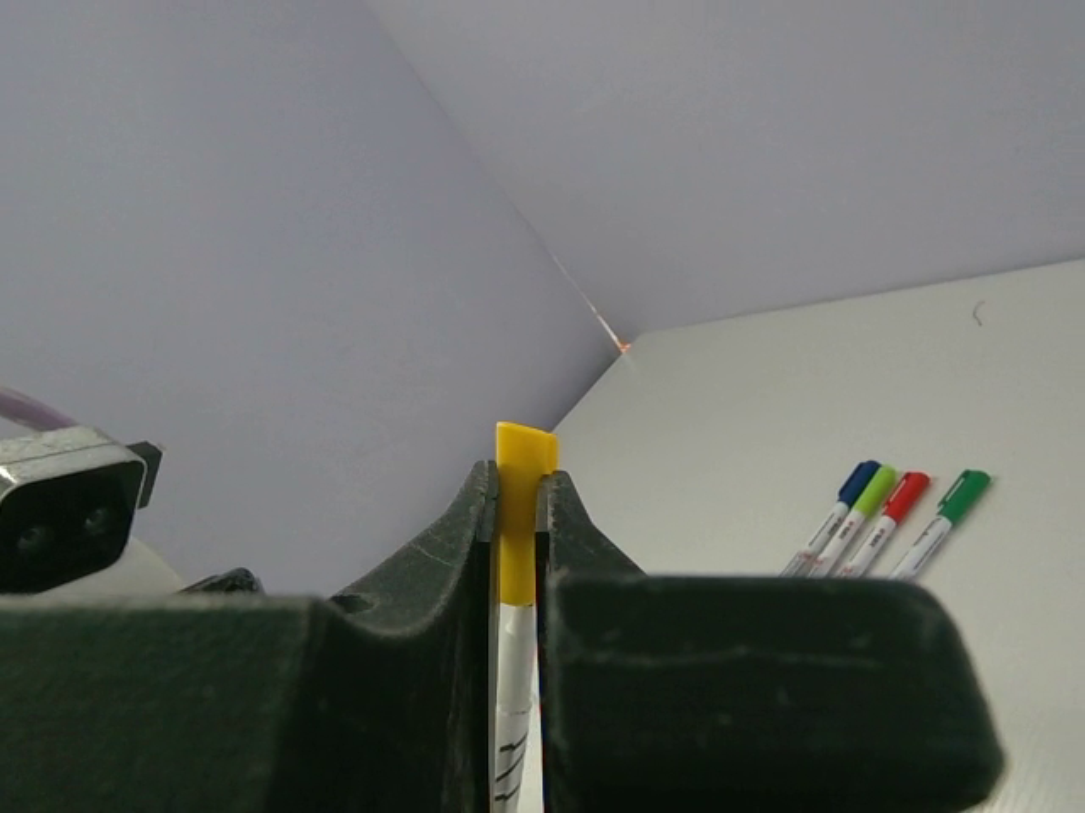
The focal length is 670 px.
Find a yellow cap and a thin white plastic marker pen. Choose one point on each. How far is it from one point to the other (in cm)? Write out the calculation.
Yellow cap: pixel (526, 449), depth ≈ 14.5 cm
Thin white plastic marker pen: pixel (884, 478), depth ≈ 45.3 cm
Offset across the image ≈ 23.5 cm
Depth offset = 45.3 − 14.5 = 30.8 cm
Straight-line distance = √(offset across the image² + depth offset²) = √(23.5² + 30.8²) = 38.7 cm
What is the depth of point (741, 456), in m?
0.587
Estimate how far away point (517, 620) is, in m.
0.153
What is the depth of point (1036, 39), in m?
0.433
